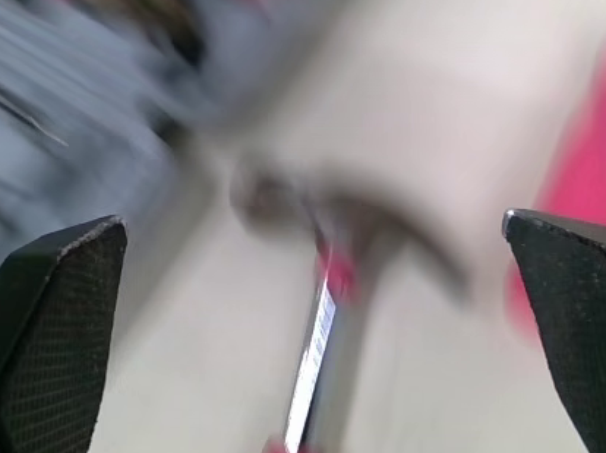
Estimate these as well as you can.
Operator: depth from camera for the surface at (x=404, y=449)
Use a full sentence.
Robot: The camera sees the surface at (x=404, y=449) at a depth of 16.7 centimetres.
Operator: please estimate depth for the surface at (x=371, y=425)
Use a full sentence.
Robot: Relative to the camera, the surface at (x=371, y=425) sits at a depth of 17.1 centimetres.
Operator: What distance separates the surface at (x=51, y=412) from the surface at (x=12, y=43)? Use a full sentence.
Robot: Between the surface at (x=51, y=412) and the surface at (x=12, y=43), the distance is 18.9 centimetres.
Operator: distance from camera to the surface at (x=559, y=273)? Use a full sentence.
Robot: The distance between the lens and the surface at (x=559, y=273) is 8.9 centimetres.
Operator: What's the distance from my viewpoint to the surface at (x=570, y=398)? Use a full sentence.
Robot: The surface at (x=570, y=398) has a depth from the camera of 8.7 centimetres.
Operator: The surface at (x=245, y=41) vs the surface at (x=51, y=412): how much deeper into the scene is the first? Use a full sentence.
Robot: Along the optical axis, the surface at (x=245, y=41) lies beyond the surface at (x=51, y=412) by 13.2 centimetres.
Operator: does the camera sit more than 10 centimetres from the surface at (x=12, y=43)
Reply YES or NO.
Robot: YES
